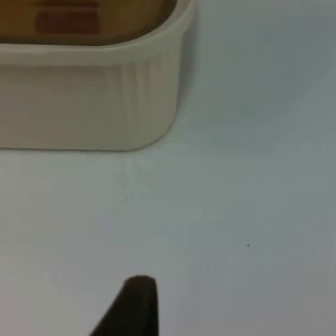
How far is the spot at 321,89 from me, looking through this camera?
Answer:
~21.8 inches
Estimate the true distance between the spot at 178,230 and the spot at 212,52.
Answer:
~9.1 inches
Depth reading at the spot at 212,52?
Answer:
~23.6 inches
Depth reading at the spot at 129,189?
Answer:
~18.9 inches
